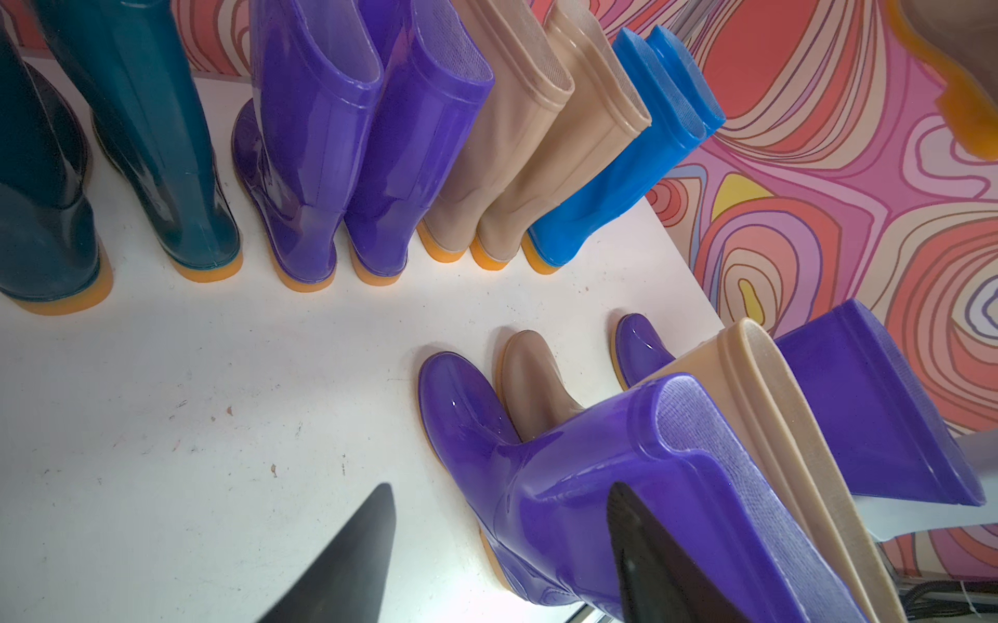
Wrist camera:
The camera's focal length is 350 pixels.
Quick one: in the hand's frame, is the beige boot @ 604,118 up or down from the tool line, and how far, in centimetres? Up by 8.8cm
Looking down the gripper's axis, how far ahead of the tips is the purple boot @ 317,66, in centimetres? 14.1cm
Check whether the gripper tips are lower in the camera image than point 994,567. No
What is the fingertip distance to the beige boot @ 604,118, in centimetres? 32.3cm
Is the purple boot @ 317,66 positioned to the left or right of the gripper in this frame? Left
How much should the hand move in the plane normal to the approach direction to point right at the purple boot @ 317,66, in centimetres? Left by 9.1cm, up by 10.9cm
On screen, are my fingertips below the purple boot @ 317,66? Yes
